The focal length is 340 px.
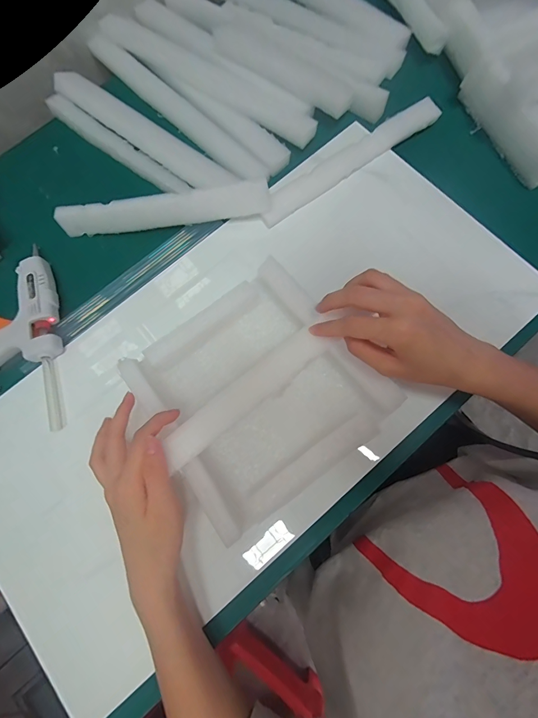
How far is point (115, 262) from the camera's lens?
39.8cm

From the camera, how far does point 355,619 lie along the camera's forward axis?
27.2 centimetres

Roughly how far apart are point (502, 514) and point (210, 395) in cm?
23.8

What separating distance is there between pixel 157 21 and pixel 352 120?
0.294 meters

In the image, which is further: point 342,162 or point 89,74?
point 89,74

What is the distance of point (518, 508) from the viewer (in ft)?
0.729

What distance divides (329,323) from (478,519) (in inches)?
6.81

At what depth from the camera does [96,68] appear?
47.7 cm

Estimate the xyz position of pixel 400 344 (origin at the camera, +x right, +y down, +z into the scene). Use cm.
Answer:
(9.1, -1.0, 23.8)

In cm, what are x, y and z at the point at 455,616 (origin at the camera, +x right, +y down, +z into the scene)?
(10.6, 14.6, 19.5)

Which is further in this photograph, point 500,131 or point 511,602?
point 500,131

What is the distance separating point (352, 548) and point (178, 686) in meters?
0.178

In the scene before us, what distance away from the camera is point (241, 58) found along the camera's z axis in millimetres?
419

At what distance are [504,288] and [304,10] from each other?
1.448 ft

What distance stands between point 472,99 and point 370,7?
0.616 feet

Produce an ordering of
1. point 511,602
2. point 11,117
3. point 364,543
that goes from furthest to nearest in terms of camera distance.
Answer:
1. point 11,117
2. point 364,543
3. point 511,602

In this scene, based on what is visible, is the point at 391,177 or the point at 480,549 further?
the point at 391,177

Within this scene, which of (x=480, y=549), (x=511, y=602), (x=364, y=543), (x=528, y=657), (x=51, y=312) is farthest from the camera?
(x=51, y=312)

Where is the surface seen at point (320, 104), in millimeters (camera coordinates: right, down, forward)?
(61, -300, 405)

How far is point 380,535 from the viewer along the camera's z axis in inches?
12.40

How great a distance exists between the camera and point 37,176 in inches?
16.85

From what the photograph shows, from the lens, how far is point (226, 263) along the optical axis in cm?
39.2

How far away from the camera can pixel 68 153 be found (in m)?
0.437
